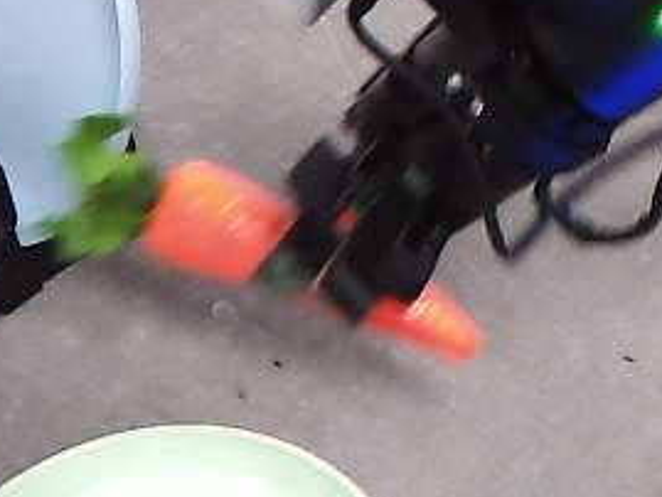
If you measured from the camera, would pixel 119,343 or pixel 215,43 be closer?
Pixel 119,343.
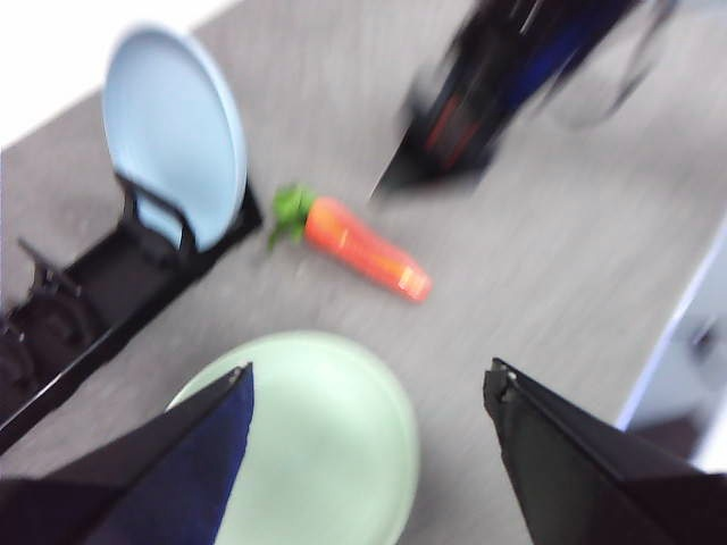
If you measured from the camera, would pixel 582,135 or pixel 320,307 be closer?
Pixel 320,307.
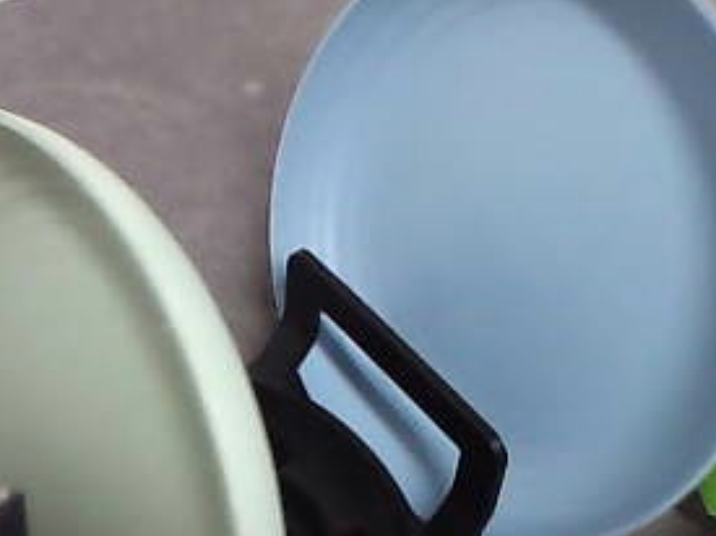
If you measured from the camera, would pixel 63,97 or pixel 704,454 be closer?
Pixel 704,454.
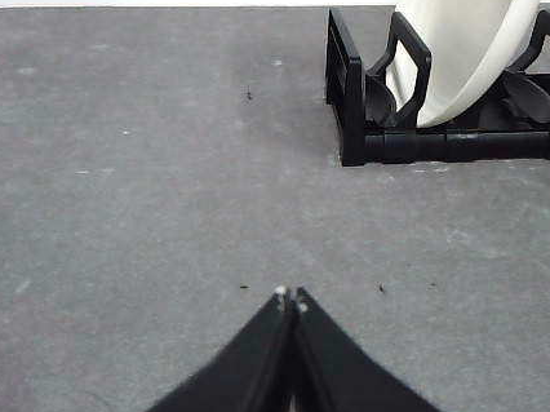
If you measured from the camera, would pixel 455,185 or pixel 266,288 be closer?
Pixel 266,288.
